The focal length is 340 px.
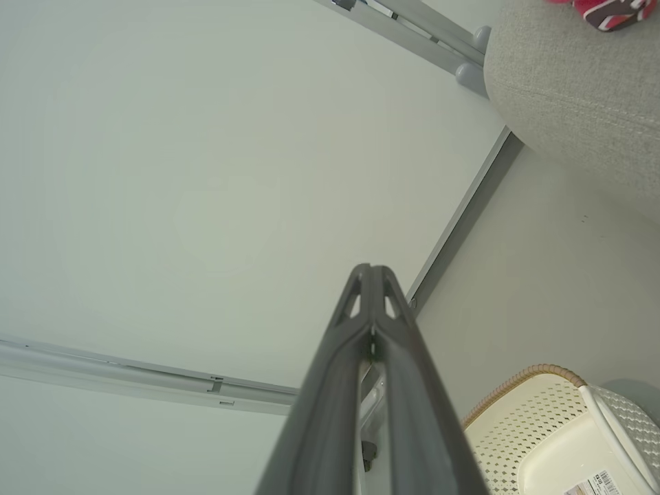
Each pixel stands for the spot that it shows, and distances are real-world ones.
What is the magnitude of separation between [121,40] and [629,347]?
3.011 feet

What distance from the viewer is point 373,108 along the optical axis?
660 mm

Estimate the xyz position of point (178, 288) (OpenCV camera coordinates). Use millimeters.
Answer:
(-360, 99, 838)

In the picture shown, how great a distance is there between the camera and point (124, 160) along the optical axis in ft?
2.255

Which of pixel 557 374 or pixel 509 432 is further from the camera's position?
pixel 509 432

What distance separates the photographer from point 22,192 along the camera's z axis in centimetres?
70.0

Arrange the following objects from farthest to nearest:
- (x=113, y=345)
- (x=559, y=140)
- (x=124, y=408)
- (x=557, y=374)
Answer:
(x=113, y=345), (x=124, y=408), (x=557, y=374), (x=559, y=140)

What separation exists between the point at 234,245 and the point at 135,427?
469mm

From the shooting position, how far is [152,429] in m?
0.796

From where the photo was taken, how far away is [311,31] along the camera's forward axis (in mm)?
594

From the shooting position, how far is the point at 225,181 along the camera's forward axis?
2.358ft

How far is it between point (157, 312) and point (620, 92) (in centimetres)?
94.6

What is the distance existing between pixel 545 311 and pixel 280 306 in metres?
0.602

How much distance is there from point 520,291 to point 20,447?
113.5cm

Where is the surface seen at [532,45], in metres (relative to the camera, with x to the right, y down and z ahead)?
(0.169, -0.169, 0.263)

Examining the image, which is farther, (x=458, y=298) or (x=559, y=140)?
(x=458, y=298)

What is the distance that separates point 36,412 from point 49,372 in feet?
0.297

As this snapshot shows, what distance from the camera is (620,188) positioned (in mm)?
225

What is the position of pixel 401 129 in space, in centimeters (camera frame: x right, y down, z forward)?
(14.8, -24.1, 67.9)

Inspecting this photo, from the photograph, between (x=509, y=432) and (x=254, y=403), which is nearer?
(x=509, y=432)

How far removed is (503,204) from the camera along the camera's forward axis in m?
0.729

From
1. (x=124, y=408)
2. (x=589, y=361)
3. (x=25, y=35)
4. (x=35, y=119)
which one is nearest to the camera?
(x=589, y=361)

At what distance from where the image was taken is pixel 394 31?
598 millimetres
